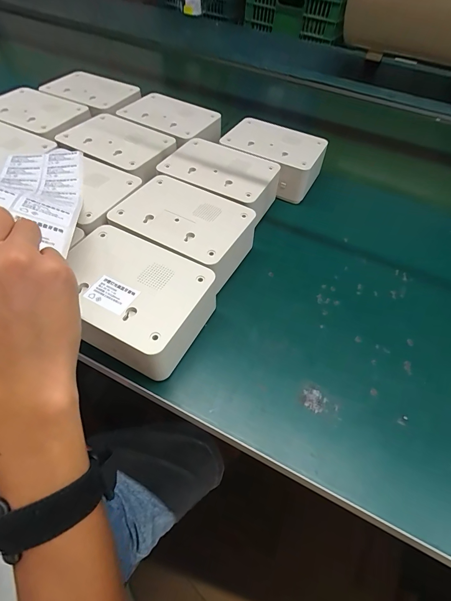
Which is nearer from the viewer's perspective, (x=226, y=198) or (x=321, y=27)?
(x=226, y=198)

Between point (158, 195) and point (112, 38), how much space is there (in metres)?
0.792

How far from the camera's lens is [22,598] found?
16.8 centimetres

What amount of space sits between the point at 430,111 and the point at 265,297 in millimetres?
697

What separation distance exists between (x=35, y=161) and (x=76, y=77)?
24.6cm

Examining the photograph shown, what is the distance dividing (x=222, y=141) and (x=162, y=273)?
253mm

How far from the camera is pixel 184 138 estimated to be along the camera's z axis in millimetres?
435

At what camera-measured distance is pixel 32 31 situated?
2.802 feet

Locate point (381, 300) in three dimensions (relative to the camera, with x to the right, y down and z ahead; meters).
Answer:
(0.178, 0.000, 0.352)

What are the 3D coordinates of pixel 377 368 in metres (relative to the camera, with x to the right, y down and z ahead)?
(0.150, 0.067, 0.303)

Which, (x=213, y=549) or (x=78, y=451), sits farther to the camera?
(x=213, y=549)

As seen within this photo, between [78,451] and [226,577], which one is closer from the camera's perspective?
[78,451]

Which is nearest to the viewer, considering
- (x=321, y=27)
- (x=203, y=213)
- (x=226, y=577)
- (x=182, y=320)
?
(x=182, y=320)

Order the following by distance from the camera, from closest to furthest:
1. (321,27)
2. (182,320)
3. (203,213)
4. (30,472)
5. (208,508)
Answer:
(30,472) < (182,320) < (203,213) < (208,508) < (321,27)

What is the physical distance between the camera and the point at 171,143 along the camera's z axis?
428 millimetres

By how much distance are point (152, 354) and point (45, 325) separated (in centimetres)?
8.0

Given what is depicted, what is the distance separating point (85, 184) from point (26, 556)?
1.118 ft

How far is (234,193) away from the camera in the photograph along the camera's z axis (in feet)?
1.199

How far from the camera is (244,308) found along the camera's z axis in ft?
1.099

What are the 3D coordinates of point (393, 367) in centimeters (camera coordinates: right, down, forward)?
(16.6, 6.6, 30.4)

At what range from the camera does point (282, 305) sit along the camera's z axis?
34.2 centimetres

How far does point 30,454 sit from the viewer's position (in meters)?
0.171

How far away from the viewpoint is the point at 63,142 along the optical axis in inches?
16.06
